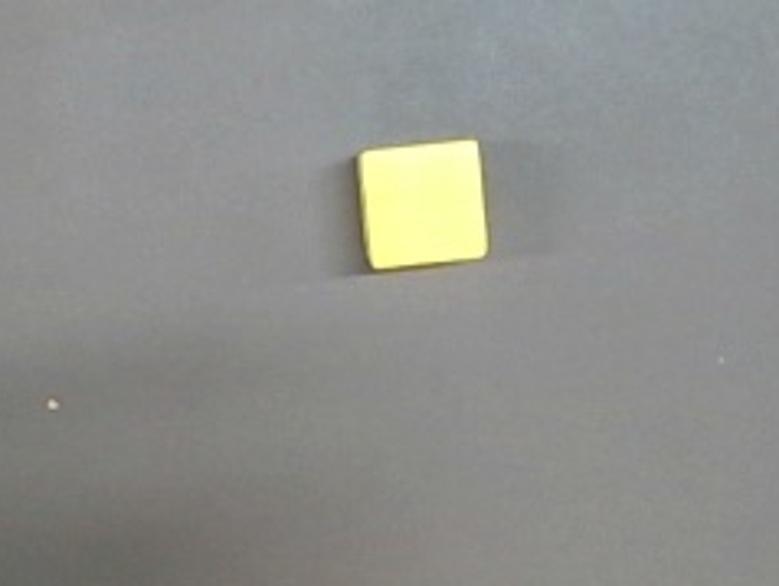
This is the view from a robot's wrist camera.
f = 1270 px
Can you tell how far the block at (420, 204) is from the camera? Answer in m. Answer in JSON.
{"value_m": 0.529}
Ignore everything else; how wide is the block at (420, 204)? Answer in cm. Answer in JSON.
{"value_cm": 5.4}
